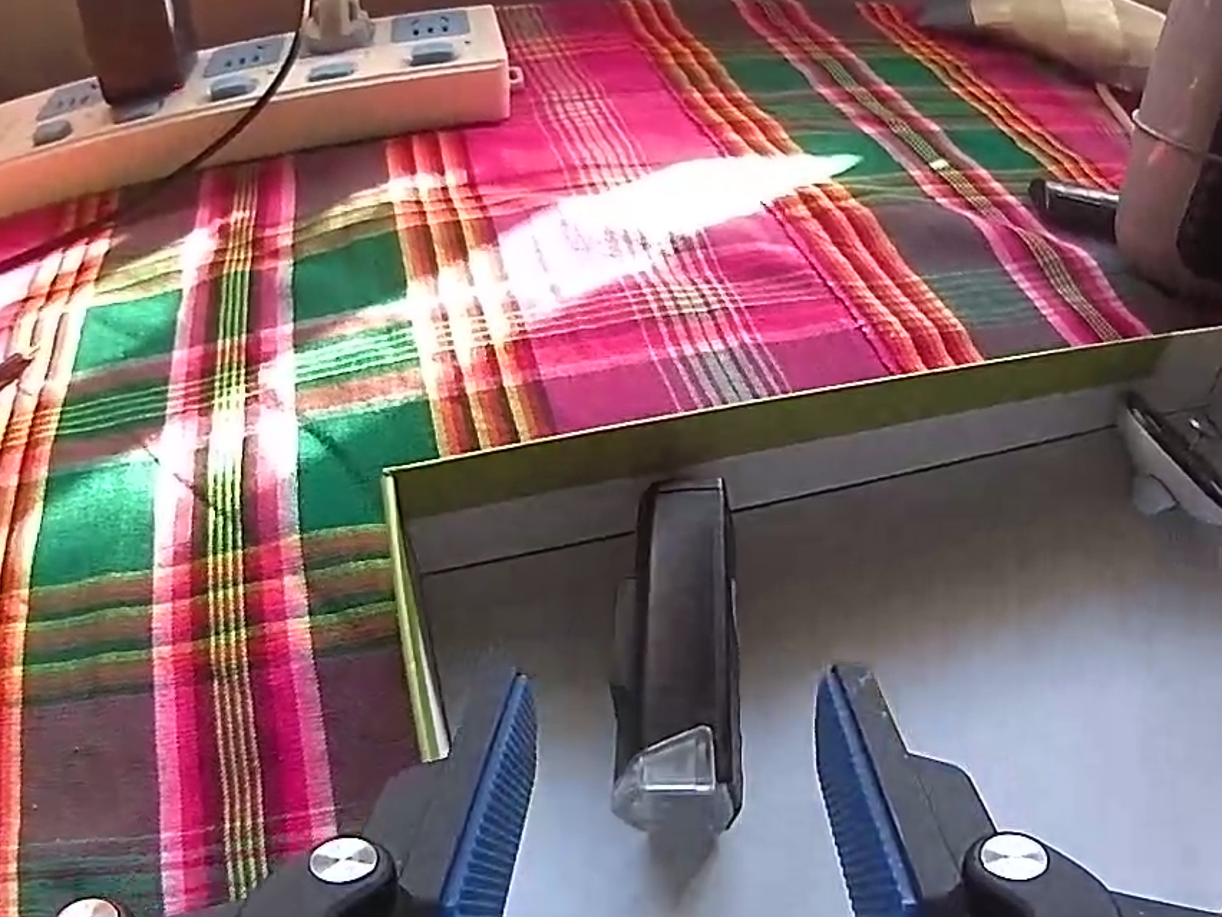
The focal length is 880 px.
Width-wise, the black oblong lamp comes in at 2.2 cm.
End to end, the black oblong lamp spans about 7.4 cm.
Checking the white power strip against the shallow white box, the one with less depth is the shallow white box.
